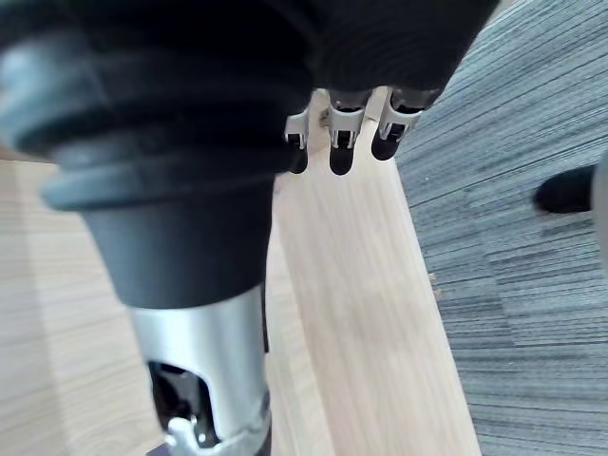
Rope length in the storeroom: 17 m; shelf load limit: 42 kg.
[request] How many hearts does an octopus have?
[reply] An octopus has three hearts.
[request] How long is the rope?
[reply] 17 m
[request] Measure the straight-line distance from point <301, 216> to point <31, 342>. (in centimetres) Reply in plain English.
[reply] They're about 55.5cm apart.
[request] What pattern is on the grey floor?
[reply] Streaked
[request] depth check: point <31, 342> vs the carpet at <513, 286>, which is farther
Reply in plain English.
[reply] The carpet at <513, 286> is the more distant one.
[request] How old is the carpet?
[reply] Can't tell from the photo.
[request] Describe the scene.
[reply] A close-up view shows black and silver robotic fingers, with a large one in the foreground on the left and smaller ones near the top. Behind them is a pale wooden surface, and to the right is a grey, streaked floor covering. A dark rounded tip pokes in at the right edge.
